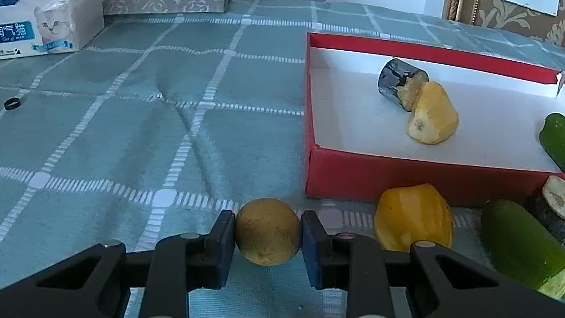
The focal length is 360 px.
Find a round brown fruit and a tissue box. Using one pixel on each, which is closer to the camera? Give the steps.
Round brown fruit: pixel (268, 231), depth ≈ 13.4 cm
Tissue box: pixel (42, 21), depth ≈ 32.9 cm
Compare the depths: 13.4 < 32.9
Closer to the camera: round brown fruit
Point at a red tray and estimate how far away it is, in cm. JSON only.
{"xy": [455, 181], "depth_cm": 17.7}
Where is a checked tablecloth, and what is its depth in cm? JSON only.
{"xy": [103, 149], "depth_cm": 22.2}
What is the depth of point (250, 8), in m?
0.507
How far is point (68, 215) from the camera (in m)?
0.173
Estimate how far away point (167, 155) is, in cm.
22.2
